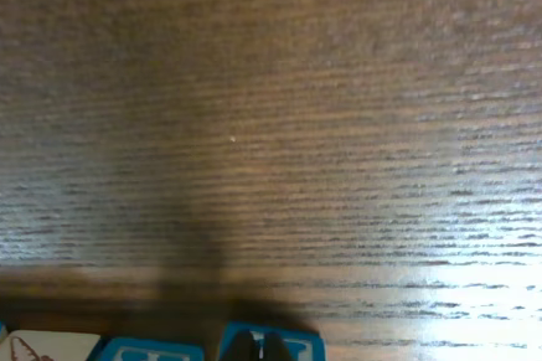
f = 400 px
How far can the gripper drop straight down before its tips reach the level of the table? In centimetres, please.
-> 2.3 cm
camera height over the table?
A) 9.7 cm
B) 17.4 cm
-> A)
